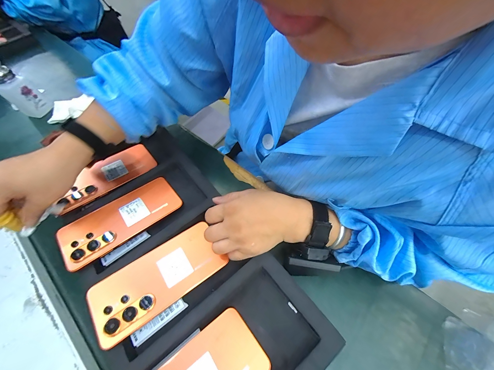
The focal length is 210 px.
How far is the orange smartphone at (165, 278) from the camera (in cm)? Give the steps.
Edges: (98, 342), (227, 256)
Real span parallel to the image plane ≈ 20.4 cm
Span in pixels = √((227 − 98)² + (342 − 256)²) = 155 px
Distance = focal length × real span ÷ span in pixels = 210 × 20.4 ÷ 155 = 27.6 cm
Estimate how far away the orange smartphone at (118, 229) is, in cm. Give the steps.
Edges: (61, 254), (174, 191)
Real span parallel to the image plane ≈ 20.2 cm
Span in pixels = √((174 − 61)² + (254 − 191)²) = 129 px
Distance = focal length × real span ÷ span in pixels = 210 × 20.2 ÷ 129 = 32.9 cm
